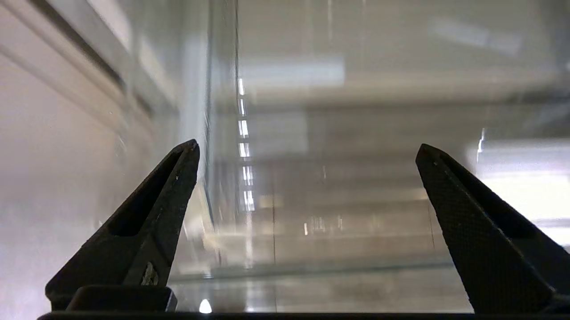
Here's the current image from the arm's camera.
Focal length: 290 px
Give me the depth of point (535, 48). Around 0.305 m.
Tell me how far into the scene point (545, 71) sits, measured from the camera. Approximately 0.314 m.
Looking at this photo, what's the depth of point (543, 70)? Maybe 0.313 m.
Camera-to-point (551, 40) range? Close to 0.303 m.
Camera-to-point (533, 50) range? It's roughly 0.306 m from the lens.
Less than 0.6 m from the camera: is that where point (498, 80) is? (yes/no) Yes
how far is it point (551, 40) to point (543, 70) roughly 0.029 m
